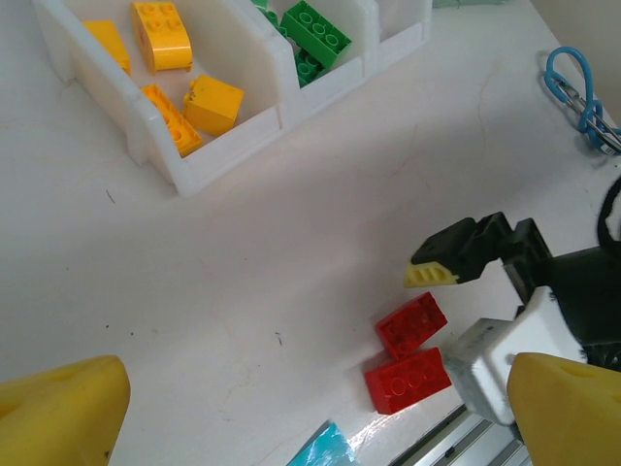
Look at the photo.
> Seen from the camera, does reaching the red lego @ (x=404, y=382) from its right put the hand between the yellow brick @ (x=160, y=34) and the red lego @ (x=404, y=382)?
No
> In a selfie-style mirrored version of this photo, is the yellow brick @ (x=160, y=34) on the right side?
Yes
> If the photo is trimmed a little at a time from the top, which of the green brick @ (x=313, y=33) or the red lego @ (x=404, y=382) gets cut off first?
The green brick
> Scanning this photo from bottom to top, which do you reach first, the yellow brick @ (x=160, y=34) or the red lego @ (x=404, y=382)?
The red lego
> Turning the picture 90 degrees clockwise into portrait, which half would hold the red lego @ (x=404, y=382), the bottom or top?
Bottom
